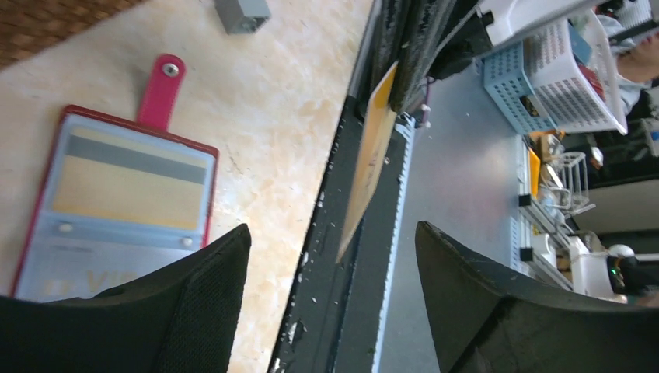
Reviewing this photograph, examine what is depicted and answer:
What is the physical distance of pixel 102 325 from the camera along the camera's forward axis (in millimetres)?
53

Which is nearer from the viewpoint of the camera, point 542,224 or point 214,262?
point 214,262

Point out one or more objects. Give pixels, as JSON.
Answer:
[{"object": "gold-tan credit card", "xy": [368, 155]}]

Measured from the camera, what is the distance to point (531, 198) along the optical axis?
0.735m

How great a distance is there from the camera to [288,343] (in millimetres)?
290

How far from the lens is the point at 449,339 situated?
10.5cm

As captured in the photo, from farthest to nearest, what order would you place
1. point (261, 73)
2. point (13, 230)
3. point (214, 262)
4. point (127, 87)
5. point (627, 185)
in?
point (627, 185) > point (261, 73) > point (127, 87) > point (13, 230) > point (214, 262)

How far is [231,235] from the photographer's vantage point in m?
0.125

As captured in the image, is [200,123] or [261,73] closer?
[200,123]

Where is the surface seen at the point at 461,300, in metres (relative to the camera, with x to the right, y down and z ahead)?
(0.036, 0.032, 0.094)

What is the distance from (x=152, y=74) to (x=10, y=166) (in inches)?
3.98

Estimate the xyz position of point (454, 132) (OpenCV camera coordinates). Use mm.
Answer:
(209, -95, 587)

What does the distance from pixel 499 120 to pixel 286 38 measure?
583mm

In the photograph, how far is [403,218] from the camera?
0.436 m

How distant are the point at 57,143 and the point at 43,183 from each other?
25 millimetres

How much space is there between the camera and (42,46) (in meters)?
0.209

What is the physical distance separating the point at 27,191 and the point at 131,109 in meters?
0.081

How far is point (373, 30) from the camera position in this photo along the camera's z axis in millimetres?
480
